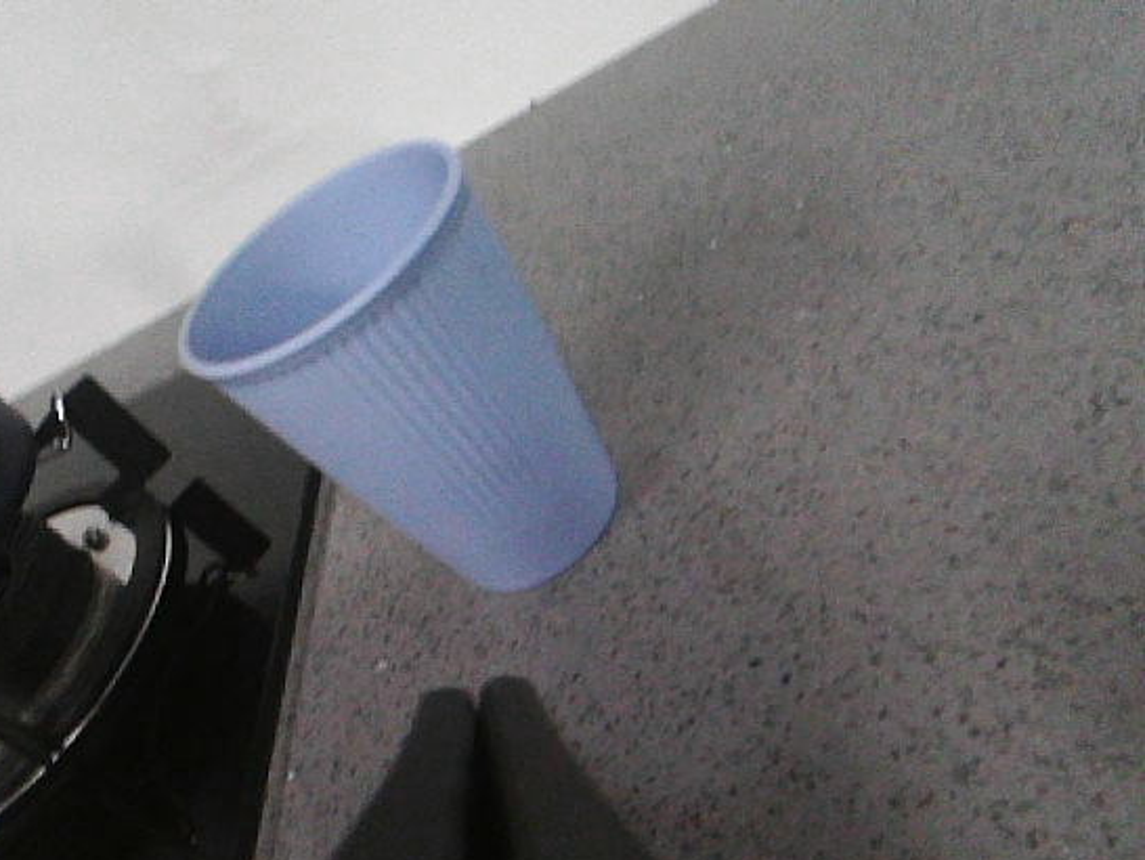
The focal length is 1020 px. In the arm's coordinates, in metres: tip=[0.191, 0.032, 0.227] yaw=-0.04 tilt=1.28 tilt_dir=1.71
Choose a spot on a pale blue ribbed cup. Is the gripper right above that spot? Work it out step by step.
Pale blue ribbed cup: at (374, 326)
Going straight down, the gripper lands: below the picture
Gap right in the picture ≈ -0.026 m
Gap up in the picture ≈ 0.120 m
Picture right, in the arm's axes = (cos(yaw), sin(yaw)) = (cos(-0.04), sin(-0.04)) = (0.999, -0.040)
Picture up, in the arm's axes = (-sin(yaw), cos(yaw)) = (0.040, 0.999)
Move = gap right · picture right + gap up · picture up = -0.026 · (0.999, -0.040) + 0.120 · (0.040, 0.999) = (-0.021, 0.121) m
Target = tip + move = (0.191, 0.032) + (-0.021, 0.121) = (0.170, 0.153) m
Length of the move = √((-0.021)² + 0.121²) = 0.123 m
Lined up (within 0.02 m)? 0.123 ≥ 0.02, so no
